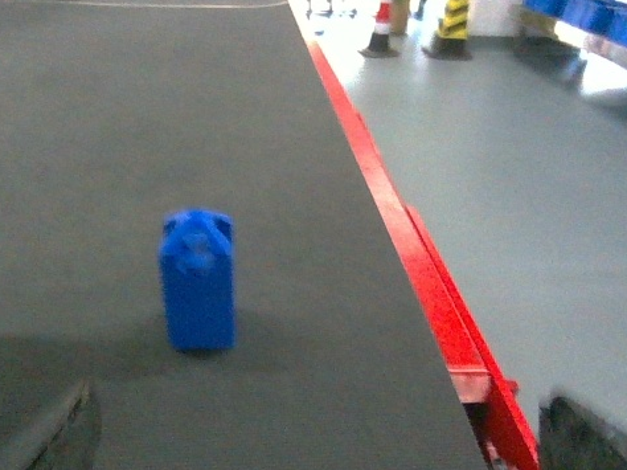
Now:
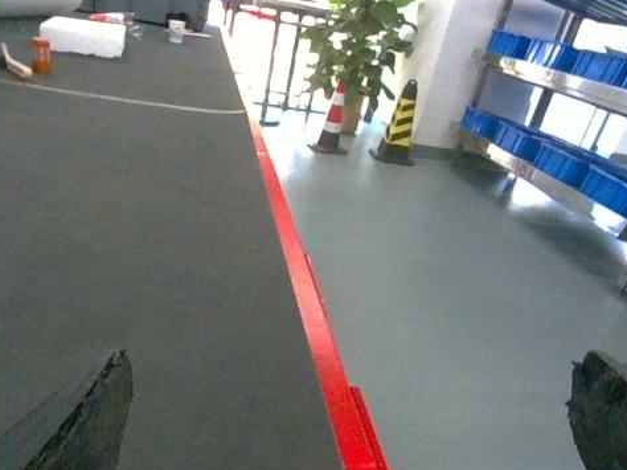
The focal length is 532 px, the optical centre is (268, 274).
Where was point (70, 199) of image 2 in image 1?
[132, 88]
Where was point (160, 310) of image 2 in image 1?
[227, 162]
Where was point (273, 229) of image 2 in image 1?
[325, 95]
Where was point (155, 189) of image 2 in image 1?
[209, 74]
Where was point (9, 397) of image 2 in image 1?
[108, 227]
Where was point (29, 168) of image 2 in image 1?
[91, 68]
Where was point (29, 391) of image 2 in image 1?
[124, 222]
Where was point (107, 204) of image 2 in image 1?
[167, 89]
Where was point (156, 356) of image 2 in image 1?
[228, 194]
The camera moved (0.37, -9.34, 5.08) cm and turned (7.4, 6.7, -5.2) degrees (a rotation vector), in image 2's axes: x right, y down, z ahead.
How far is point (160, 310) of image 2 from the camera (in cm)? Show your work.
In image 1: (227, 162)
Lens distortion: small
Without the rotation = (227, 162) rotated by (-7.4, -6.7, 5.2) degrees = (172, 225)
Shift in y = 225 - 310 = -85 px
Pixels from centre = 225 - 274 = -49 px
Depth = (focal length * move down - pixels from centre * move ahead) / shift = (532 * (-9.34) - (-49) * 5.08) / (-85) = (-4968.88 - (-248.92)) / (-85) = -4719.96 / (-85) = 55.5 cm
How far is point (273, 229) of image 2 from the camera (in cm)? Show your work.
In image 1: (325, 95)
Lens distortion: small
Without the rotation = (325, 95) rotated by (-7.4, -6.7, 5.2) degrees = (274, 172)
Shift in y = 172 - 229 = -57 px
Pixels from centre = 172 - 274 = -102 px
Depth = (focal length * move down - pixels from centre * move ahead) / shift = (532 * (-9.34) - (-102) * 5.08) / (-57) = (-4968.88 - (-518.16)) / (-57) = -4450.72 / (-57) = 78.1 cm
